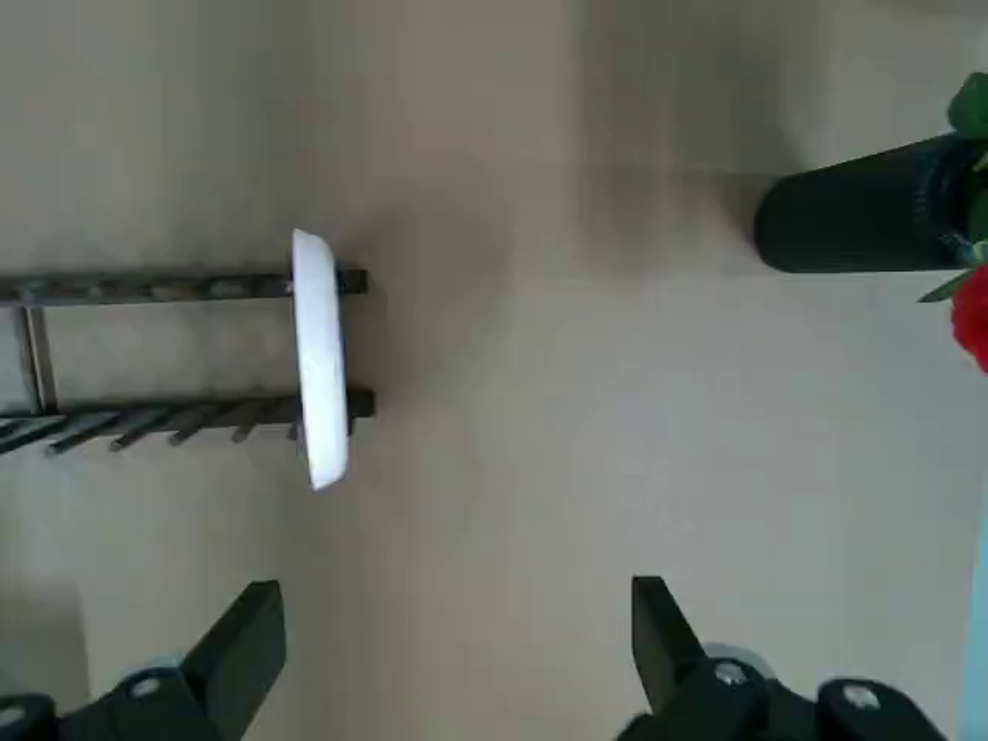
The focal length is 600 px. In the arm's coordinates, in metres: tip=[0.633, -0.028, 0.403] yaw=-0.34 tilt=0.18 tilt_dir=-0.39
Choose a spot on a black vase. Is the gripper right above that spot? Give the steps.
Black vase: pixel (886, 212)
Going straight down, the gripper lands at: (409, 380)
Error right in the image ≈ 0.336 m
Error up in the image ≈ 0.132 m
Image right, in the arm's axes = (cos(yaw), sin(yaw)) = (cos(-0.34), sin(-0.34)) = (0.943, -0.333)
Image up, in the arm's axes = (-sin(yaw), cos(yaw)) = (0.333, 0.943)
Move = error right · image right + error up · image up = 0.336 · (0.943, -0.333) + 0.132 · (0.333, 0.943) = (0.361, 0.013) m
Goal = tip + move = (0.633, -0.028) + (0.361, 0.013) = (0.994, -0.015) m
Length of the move = √(0.361² + 0.013²) = 0.361 m
Lined up (within 0.02 m)? 0.361 ≥ 0.02, so no
